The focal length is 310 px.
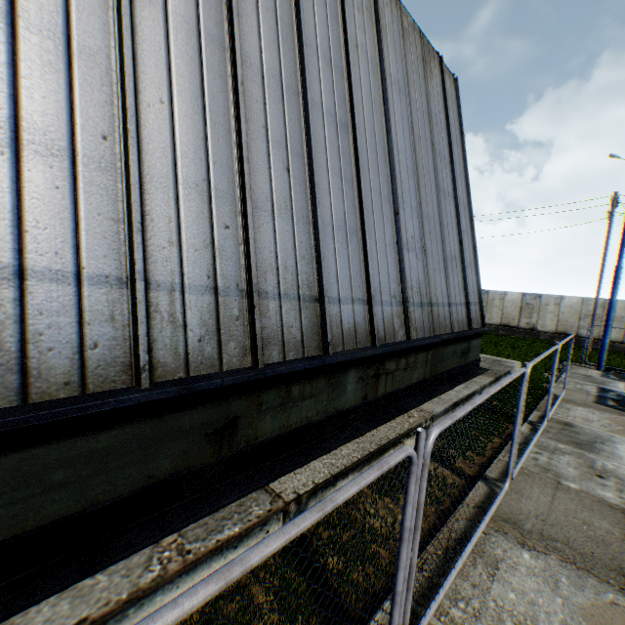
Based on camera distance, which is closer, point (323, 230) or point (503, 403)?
point (323, 230)

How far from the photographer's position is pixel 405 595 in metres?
2.53

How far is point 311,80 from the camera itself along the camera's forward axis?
5.76 meters

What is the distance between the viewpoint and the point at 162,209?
360cm

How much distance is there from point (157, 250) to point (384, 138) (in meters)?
6.39

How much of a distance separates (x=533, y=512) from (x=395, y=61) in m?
10.6

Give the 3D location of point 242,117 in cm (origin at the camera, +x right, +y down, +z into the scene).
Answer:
(-98, -274, 440)

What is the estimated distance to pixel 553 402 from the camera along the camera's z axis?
9.96 m

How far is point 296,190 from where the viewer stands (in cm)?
520

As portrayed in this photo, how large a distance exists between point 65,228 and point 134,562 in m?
3.21

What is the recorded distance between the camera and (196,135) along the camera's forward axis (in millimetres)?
3996

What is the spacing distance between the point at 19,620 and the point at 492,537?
509cm

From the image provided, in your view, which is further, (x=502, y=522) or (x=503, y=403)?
(x=503, y=403)

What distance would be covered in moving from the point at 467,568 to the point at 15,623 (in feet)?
14.4

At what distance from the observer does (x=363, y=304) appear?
6273mm

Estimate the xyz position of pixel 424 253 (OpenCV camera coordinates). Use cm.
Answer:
(306, -162, 855)

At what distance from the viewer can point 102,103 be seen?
3254mm

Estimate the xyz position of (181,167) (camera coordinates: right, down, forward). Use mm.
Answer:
(-1599, -1766, 3805)

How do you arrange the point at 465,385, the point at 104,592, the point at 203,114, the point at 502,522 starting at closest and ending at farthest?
the point at 104,592, the point at 203,114, the point at 502,522, the point at 465,385

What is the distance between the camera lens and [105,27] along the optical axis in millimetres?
3352

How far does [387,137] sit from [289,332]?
5.81 meters

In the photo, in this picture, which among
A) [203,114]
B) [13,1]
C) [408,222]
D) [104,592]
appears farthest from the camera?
[408,222]

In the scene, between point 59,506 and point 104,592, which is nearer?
point 104,592
